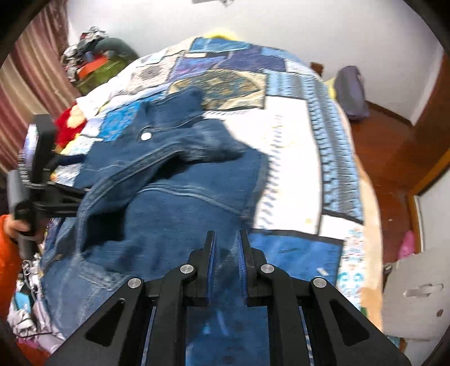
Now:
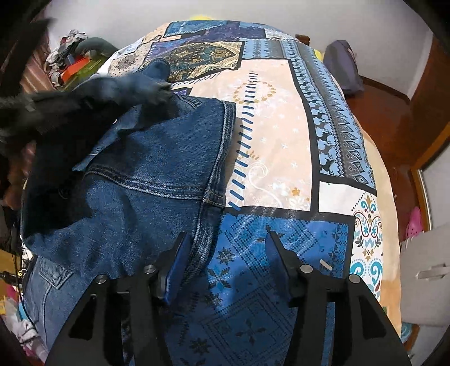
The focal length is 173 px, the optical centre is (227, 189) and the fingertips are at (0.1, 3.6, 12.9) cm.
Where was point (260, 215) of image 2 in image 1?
[281, 235]
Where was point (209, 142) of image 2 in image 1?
[248, 179]
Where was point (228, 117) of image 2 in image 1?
[263, 164]
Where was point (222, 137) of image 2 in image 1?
[258, 178]
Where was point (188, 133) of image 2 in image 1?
[233, 169]
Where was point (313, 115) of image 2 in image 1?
[323, 162]
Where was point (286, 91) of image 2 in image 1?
[304, 137]
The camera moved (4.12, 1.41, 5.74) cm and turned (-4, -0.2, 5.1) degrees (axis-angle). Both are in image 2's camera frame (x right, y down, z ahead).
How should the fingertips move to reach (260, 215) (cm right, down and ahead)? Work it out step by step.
Match in image 1: (281, 235)
Lens distortion: too large to triangulate
Depth ≈ 13.1 cm
Right of the camera = (x − centre x) × depth ÷ focal length = (260 − 227) × 13.1 ÷ 173 = 2.5 cm
Down from the camera = (y − centre y) × depth ÷ focal length = (215 − 189) × 13.1 ÷ 173 = 2.0 cm
Offset = (right, down, depth) − fingertips = (2.5, 2.0, 13.1) − (0.1, 3.6, 12.9) = (2.4, -1.6, 0.2) cm
Between the fingers? maybe
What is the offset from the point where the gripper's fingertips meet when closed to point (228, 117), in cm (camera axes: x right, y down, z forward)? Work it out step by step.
Match in image 1: (263, 164)
Lens distortion: small
Corrected for the turn = (263, 164) rotated by (4, 0.2, -5.1) degrees = (261, 148)
Parallax in x = 261 − 228 = 33 px
Pixels from centre = 261 − 227 = 34 px
Depth = (focal length × move right − pixels from centre × move ahead) ÷ parallax = (173 × 4.12 − 34 × 5.74) ÷ 33 = (712.76 − 195.16) ÷ 33 = 517.6 ÷ 33 = 15.7 cm
Right of the camera ≈ 0.1 cm
Down from the camera ≈ -7.0 cm
Offset = (right, down, depth) − fingertips = (0.1, -7.0, 15.7) − (0.1, 3.6, 12.9) = (0.0, -10.6, 2.8) cm
Between the fingers? no
